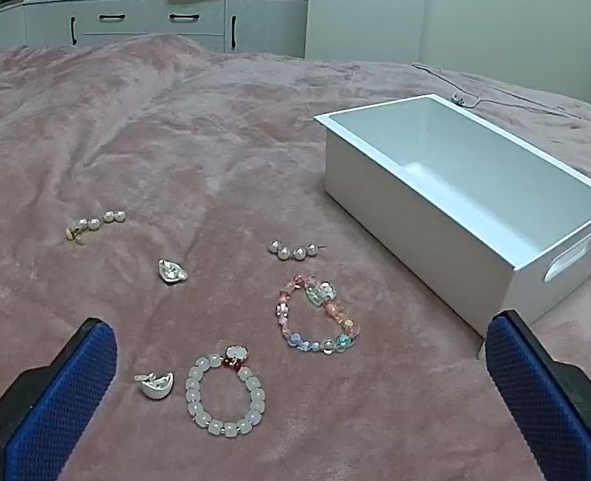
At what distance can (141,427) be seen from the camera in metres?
0.29

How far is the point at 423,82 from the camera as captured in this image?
0.84 meters

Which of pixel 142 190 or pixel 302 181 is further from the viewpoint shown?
pixel 302 181

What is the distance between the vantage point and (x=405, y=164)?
23.45 inches

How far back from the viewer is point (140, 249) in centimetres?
42.0

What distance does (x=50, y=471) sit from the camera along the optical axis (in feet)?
0.24

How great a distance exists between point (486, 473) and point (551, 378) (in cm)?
24.3

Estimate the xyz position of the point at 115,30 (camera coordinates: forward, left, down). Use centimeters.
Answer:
(177.0, 81.3, -91.5)

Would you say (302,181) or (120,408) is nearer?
(120,408)

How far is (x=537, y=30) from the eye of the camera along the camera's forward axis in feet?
4.31

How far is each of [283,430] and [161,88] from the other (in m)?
0.64

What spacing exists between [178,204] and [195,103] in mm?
261

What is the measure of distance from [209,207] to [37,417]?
43.1cm

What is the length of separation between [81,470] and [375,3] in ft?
4.76

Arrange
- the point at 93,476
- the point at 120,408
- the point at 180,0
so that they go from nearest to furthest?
the point at 93,476 → the point at 120,408 → the point at 180,0

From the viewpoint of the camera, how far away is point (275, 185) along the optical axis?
53.8 centimetres

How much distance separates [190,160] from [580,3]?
1.51 metres

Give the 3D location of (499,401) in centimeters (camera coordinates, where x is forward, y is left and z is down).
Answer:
(31.1, -15.4, 12.7)

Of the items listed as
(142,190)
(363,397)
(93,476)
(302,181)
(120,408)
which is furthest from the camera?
(302,181)

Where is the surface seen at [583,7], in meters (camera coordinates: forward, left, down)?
(1.233, -1.034, -0.798)

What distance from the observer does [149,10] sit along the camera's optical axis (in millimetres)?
1708

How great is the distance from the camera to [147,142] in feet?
1.87
